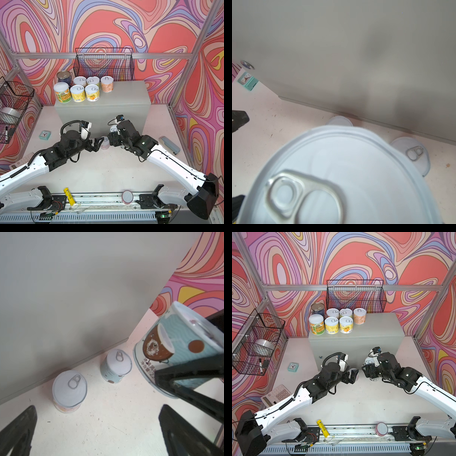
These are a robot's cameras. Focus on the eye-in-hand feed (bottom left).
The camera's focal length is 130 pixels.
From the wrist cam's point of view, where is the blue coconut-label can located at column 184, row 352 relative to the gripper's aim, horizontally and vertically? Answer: 74mm to the right, 34mm up
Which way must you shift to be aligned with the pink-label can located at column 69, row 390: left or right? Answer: left
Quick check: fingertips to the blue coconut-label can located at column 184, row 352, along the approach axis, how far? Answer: around 27mm
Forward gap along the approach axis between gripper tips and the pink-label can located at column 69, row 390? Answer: around 134mm
